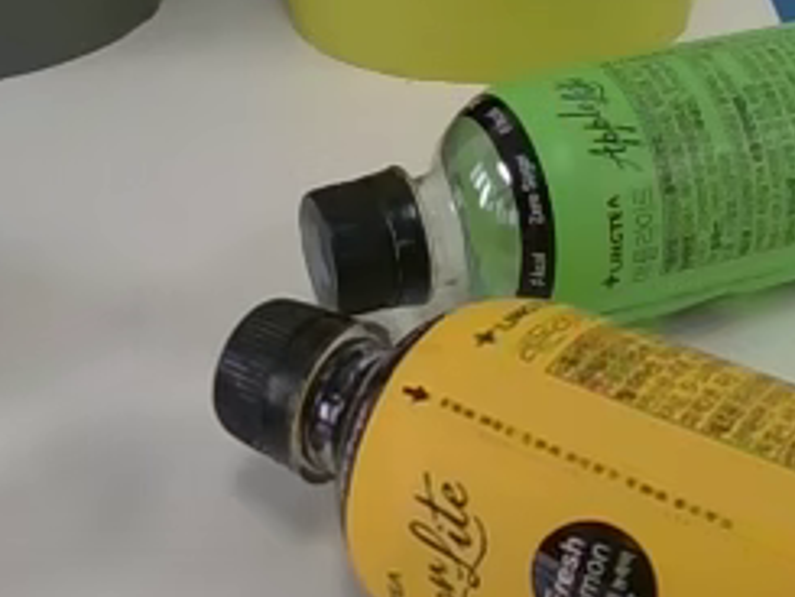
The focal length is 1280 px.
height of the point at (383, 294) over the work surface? 2.7 cm
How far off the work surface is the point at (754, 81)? 6.2 cm
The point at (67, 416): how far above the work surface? 0.0 cm
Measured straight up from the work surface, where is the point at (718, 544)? 5.7 cm
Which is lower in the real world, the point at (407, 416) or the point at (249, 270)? The point at (249, 270)
